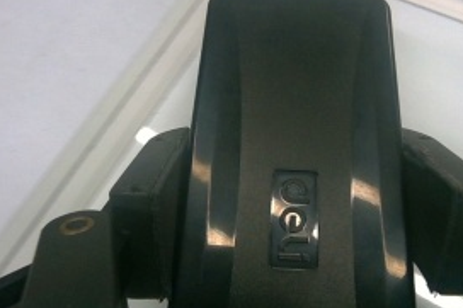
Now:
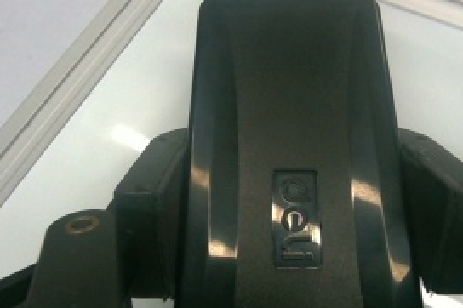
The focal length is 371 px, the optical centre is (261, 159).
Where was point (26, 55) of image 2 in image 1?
[78, 67]
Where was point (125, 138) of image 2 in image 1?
hidden
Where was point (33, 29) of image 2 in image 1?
[84, 40]
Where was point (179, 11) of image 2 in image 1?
hidden
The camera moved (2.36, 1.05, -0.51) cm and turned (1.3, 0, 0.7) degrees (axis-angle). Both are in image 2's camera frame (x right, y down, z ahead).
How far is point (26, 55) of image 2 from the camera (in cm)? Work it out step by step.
Same point in image 1: (78, 67)
Lens distortion: small
With the camera's turn undone = (78, 67) rotated by (-1.3, 0, -0.7) degrees = (78, 78)
Parallax in x = 78 - 26 = 52 px
Pixels from centre = 78 - 261 = -183 px
Depth = (focal length * move right - pixels from centre * move ahead) / parallax = (371 * 2.36 - (-183) * (-0.51)) / 52 = (875.56 - 93.33) / 52 = 782.23 / 52 = 15.0 cm
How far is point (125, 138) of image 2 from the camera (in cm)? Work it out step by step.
Same point in image 1: hidden, so can't triangulate
Depth by eye: about 12.2 cm
